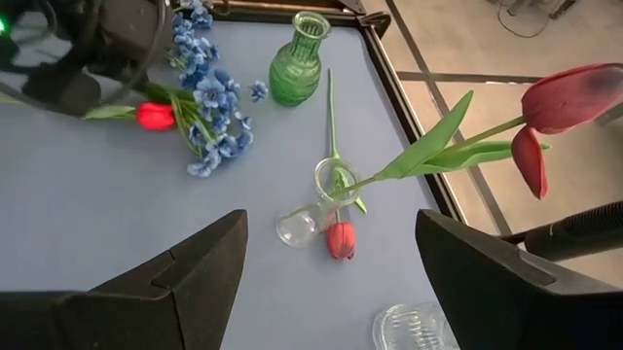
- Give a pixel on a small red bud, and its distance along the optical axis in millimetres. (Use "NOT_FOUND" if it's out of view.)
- column 339, row 237, 391 mm
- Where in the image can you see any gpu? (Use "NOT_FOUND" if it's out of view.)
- NOT_FOUND
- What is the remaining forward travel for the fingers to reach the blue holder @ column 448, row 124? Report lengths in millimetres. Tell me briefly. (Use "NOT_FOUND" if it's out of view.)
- NOT_FOUND
